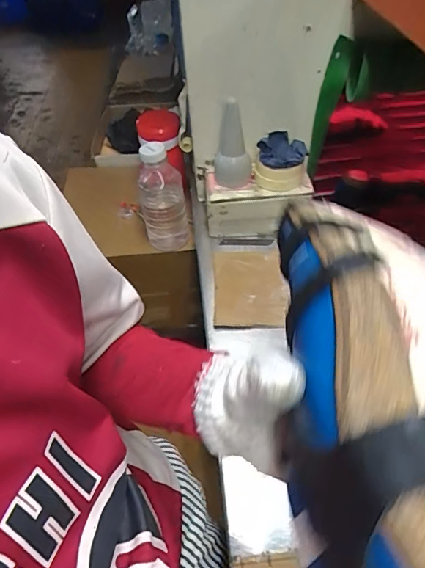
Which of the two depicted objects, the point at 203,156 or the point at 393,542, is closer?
the point at 393,542

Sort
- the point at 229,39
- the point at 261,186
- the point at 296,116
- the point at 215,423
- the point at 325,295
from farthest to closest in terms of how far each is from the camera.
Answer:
the point at 296,116 > the point at 261,186 > the point at 229,39 > the point at 215,423 > the point at 325,295

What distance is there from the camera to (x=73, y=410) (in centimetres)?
25.1

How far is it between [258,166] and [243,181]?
3.8 centimetres

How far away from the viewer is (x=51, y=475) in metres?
0.233

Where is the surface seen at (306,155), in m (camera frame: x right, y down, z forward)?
(0.172, -0.234, 0.775)

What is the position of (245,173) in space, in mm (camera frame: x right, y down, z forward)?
(61, -206, 793)

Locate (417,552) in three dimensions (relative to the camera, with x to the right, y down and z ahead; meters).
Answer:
(0.061, 0.080, 0.127)

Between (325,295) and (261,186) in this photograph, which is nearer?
(325,295)

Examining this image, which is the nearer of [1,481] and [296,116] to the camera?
[1,481]

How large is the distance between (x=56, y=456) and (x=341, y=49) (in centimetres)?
65.1

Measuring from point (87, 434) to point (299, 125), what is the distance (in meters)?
0.877

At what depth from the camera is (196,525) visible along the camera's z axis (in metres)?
0.640

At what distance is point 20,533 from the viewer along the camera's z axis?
21.2 centimetres

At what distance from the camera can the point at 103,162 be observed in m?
1.215

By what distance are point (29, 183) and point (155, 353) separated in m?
0.164

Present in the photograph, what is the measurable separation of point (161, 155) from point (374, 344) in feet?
2.265

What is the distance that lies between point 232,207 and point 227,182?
2.35 inches

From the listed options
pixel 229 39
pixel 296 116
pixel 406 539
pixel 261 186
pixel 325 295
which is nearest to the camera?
pixel 406 539

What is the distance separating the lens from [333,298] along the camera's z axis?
0.192 meters

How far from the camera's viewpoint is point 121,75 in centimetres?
129.2

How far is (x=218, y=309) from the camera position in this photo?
2.313ft

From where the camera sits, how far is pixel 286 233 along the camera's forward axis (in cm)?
23.3
